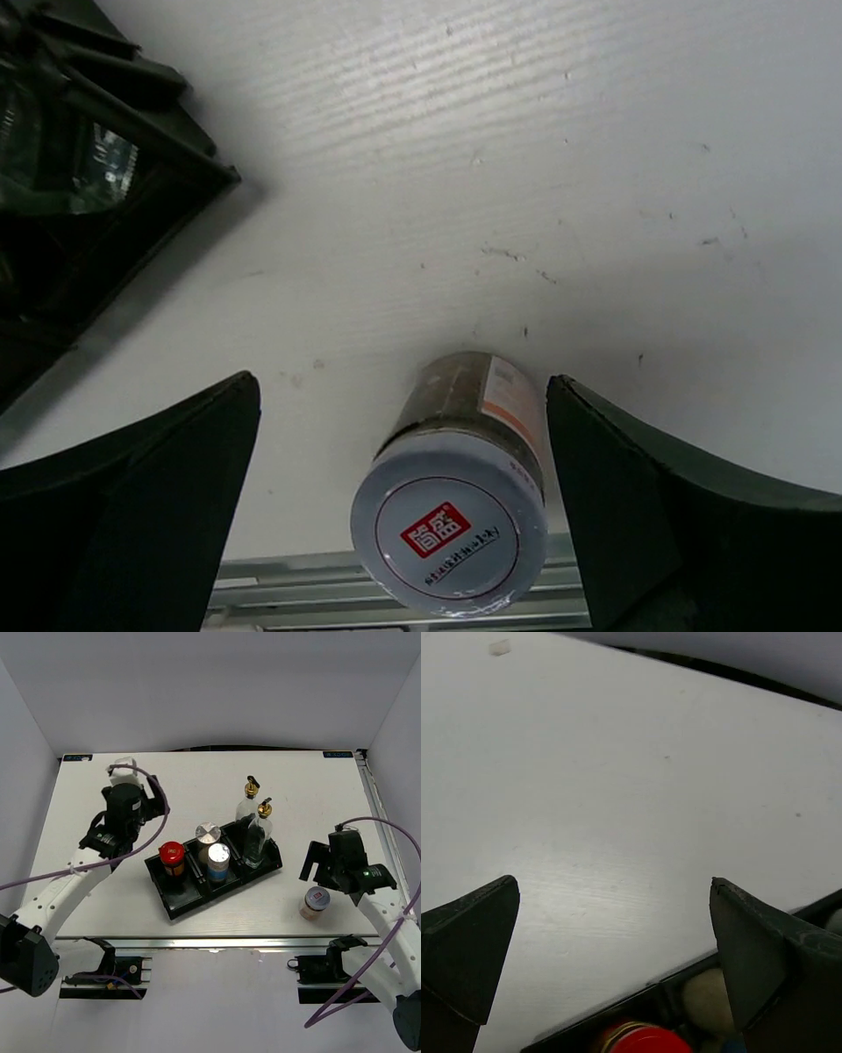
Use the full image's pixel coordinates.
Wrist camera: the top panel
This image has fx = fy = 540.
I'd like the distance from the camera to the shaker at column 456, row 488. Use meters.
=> Along the camera's viewing axis, the shaker at column 456, row 488 is 0.155 m out.
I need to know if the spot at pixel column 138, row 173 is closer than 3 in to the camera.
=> no
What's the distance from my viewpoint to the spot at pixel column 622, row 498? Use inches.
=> The camera sees the spot at pixel column 622, row 498 at a depth of 3.7 in.
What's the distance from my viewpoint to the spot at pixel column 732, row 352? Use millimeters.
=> In camera coordinates, the spot at pixel column 732, row 352 has a depth of 224 mm.
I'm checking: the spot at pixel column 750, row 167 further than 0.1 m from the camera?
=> yes
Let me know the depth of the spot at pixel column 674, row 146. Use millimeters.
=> The depth of the spot at pixel column 674, row 146 is 208 mm.
